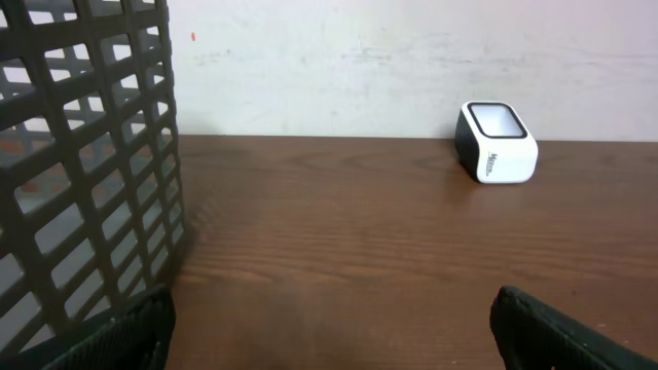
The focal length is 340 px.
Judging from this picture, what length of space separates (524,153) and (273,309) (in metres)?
0.388

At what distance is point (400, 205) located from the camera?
435mm

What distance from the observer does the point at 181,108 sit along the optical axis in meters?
0.557

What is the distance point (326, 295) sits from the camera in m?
0.309

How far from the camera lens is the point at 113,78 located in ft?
0.598

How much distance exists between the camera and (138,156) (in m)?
0.226

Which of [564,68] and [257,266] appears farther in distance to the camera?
[564,68]

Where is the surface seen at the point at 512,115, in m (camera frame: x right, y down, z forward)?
(0.270, -0.105, 0.495)

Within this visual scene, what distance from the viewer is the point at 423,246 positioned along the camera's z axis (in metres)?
0.370

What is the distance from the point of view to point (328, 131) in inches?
23.54

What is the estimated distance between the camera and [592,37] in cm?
54.5

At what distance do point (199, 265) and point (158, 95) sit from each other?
0.177 m

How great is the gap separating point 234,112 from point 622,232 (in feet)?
1.880

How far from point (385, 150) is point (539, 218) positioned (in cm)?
25.1

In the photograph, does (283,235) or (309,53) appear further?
(309,53)

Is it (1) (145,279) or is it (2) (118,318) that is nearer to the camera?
(2) (118,318)

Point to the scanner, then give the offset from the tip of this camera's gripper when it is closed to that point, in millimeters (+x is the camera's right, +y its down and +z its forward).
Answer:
(497,143), offset (227, -92, 358)

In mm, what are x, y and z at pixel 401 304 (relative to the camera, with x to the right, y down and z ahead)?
(63, 108, 302)
